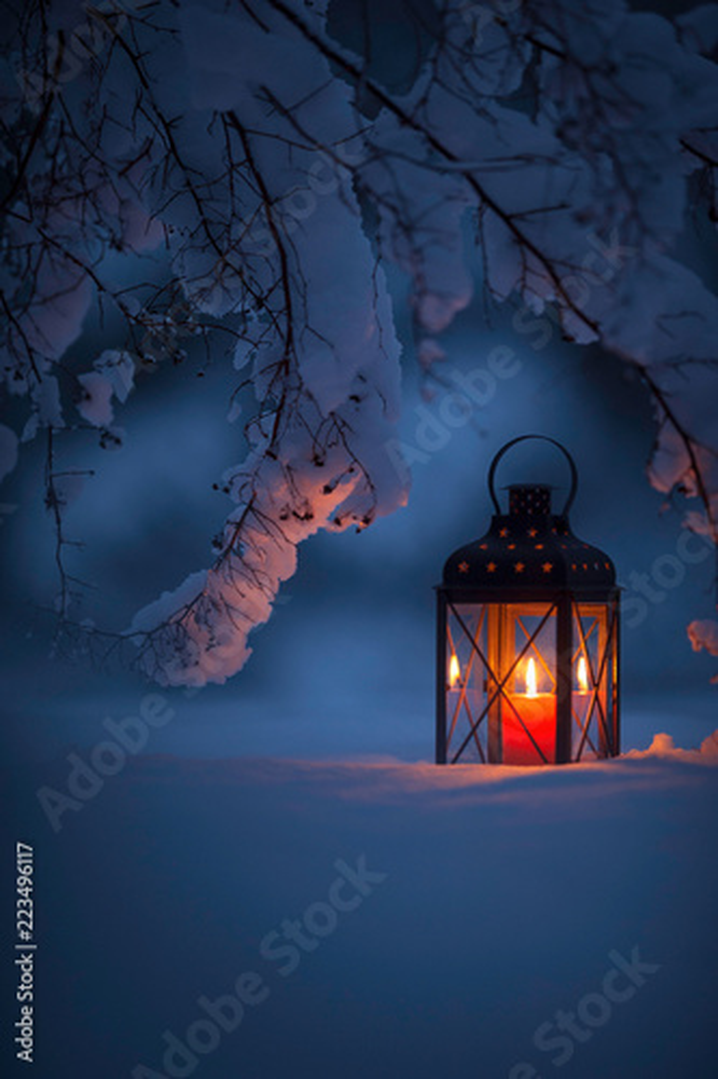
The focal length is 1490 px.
Input: Before the grasp: does the lantern roof fit within a 10 cm grip aperture?
[A] No
[B] Yes
Output: A
Input: which is bigger between the lit candle at (531, 719) and the candle lantern
[A] the lit candle
[B] the candle lantern
Output: B
Input: To pick up the candle lantern, how wide is it across?
[A] 15 cm
[B] 24 cm
Output: A
Input: Give me the longest visible dimension of the lantern glass panel at (594, 680).
[A] 13 cm
[B] 22 cm
[C] 4 cm
[D] 7 cm
Output: A
Input: Give the 3D distance separating the lantern glass panel at (594, 680) and the lantern roof at (529, 547).
[A] 7 cm
[B] 12 cm
Output: B
